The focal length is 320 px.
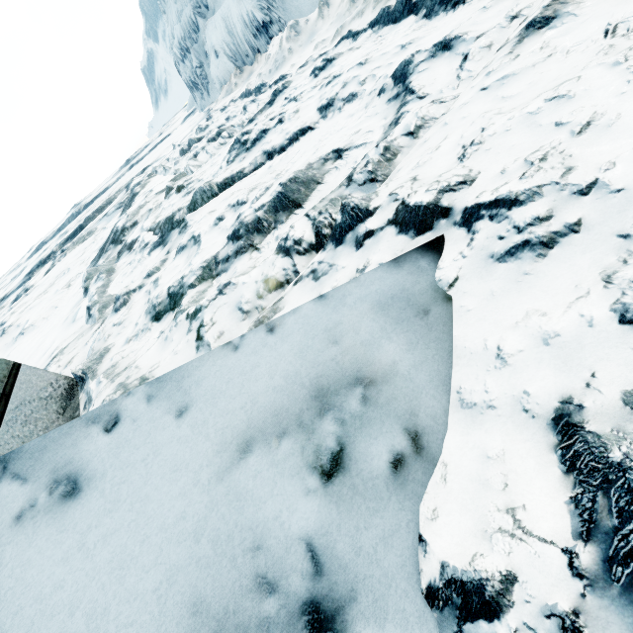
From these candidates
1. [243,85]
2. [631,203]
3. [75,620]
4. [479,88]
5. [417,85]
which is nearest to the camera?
[75,620]

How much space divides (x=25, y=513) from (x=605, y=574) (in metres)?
2.05

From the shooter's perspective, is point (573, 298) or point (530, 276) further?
point (530, 276)

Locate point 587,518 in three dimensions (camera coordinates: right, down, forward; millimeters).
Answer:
(770, 575, 900)

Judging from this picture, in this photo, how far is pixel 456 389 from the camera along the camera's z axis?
1325mm

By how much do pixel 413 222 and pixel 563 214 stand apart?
738 millimetres

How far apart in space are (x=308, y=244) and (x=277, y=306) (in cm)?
66

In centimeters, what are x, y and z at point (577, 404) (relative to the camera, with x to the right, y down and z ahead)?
(86, 29, 104)

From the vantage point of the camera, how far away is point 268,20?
1244cm

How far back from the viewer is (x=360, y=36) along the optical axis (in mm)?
6723

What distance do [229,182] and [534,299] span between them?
5.04 m

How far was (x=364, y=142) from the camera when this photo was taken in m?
3.50

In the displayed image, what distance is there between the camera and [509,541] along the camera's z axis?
0.96 meters

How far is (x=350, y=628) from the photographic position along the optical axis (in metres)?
0.94

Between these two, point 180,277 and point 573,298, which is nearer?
point 573,298

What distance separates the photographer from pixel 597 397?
3.35ft

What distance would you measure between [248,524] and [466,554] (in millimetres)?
722

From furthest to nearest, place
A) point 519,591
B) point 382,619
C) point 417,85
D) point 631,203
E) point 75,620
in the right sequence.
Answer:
1. point 417,85
2. point 631,203
3. point 75,620
4. point 382,619
5. point 519,591

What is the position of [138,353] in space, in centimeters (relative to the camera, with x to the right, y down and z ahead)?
(-194, 40, 346)

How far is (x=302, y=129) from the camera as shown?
494cm

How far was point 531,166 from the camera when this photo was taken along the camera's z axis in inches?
66.5

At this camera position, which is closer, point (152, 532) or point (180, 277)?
point (152, 532)

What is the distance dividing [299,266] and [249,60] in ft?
51.0
